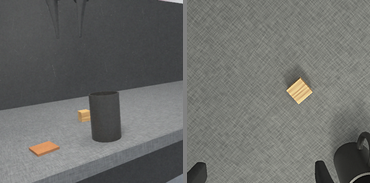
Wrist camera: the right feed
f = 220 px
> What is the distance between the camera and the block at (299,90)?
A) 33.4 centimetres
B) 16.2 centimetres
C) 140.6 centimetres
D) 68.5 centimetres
A)
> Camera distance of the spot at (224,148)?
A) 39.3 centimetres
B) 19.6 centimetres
A)
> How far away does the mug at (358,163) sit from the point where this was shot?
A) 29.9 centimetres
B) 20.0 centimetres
A)
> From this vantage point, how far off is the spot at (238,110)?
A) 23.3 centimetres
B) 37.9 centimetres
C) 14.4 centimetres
B)
